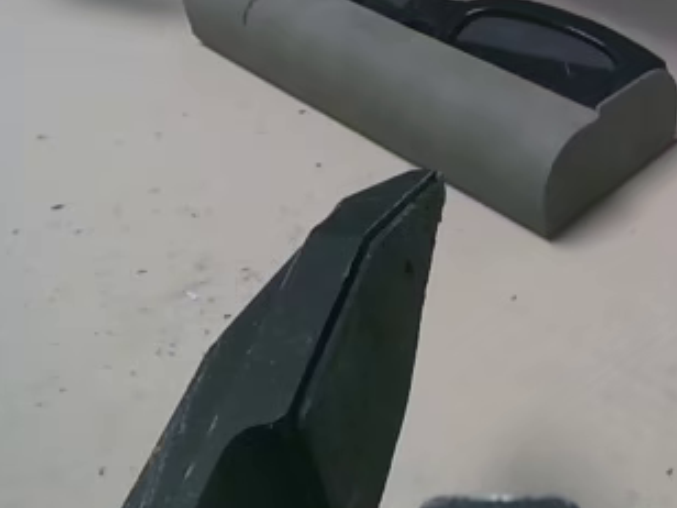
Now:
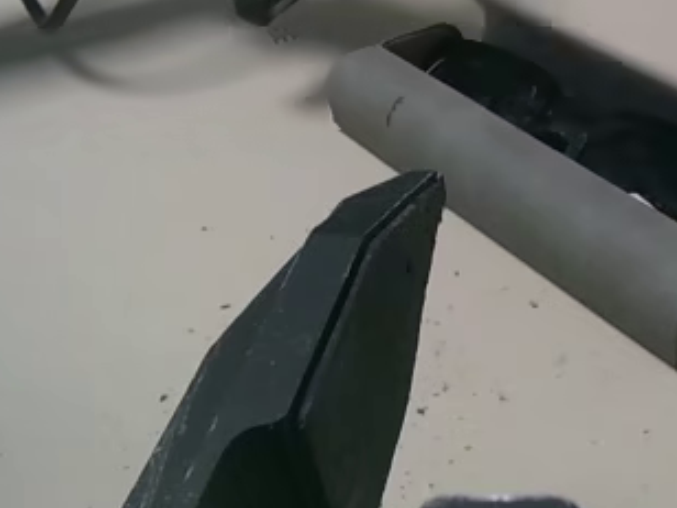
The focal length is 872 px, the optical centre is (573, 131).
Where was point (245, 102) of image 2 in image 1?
[96, 19]
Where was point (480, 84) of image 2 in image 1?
out of view
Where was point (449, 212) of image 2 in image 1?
[312, 110]
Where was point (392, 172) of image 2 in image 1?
[253, 77]
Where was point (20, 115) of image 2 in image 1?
out of view
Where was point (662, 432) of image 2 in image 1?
[530, 300]
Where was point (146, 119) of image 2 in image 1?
out of view
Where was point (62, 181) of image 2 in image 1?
out of view
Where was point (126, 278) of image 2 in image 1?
out of view
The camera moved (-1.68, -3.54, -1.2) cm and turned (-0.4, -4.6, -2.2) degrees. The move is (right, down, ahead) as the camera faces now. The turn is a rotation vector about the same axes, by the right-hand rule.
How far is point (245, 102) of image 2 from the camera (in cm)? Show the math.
In image 1: (96, 19)
Lens distortion: small
With the camera's turn undone = (96, 19) rotated by (0.4, 4.6, 2.2) degrees = (187, 1)
Disparity in y = 1 - 102 = -101 px
Pixels from centre = 1 - 131 = -130 px
Depth = (focal length · move down - pixels from centre · move ahead) / disparity = (872 · (-3.54) - (-130) · (-1.2)) / (-101) = (-3086.88 - 156) / (-101) = -3242.88 / (-101) = 32.1 cm
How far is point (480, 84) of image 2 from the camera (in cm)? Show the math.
In image 1: out of view, so can't triangulate
Depth ≈ 28.9 cm
